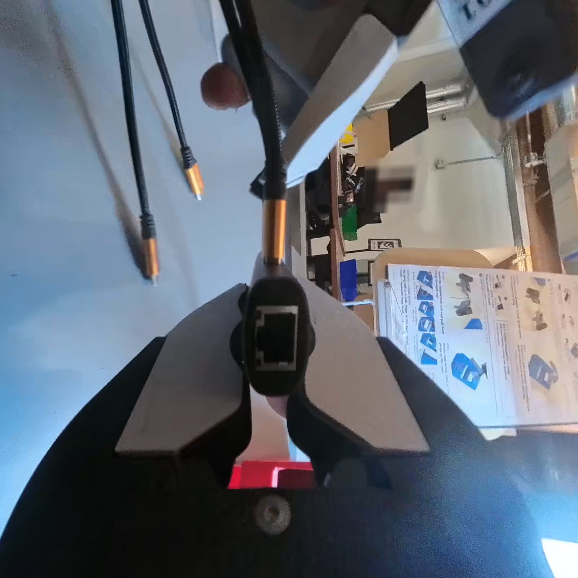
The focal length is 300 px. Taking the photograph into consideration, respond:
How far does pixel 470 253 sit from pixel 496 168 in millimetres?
5121

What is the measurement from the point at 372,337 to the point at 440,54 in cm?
589.2

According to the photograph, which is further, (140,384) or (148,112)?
(148,112)

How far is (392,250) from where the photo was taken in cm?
56.8

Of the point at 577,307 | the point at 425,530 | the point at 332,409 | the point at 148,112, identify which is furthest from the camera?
the point at 577,307

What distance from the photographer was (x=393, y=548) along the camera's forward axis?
44 mm

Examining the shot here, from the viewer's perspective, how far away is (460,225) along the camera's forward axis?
4596 mm

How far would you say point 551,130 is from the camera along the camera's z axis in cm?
336.3

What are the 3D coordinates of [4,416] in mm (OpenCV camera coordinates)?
(-97, 44, 94)

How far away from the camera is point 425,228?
15.364ft

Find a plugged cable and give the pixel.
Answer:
(274,227)

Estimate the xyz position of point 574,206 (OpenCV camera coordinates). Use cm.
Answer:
(247.6, -70.2, 279.3)

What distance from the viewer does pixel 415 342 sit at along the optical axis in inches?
20.94

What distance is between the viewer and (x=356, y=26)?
0.306 ft

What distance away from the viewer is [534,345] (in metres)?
0.575

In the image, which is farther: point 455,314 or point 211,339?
point 455,314

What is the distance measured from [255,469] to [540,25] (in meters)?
0.287

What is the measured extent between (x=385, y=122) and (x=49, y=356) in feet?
7.689
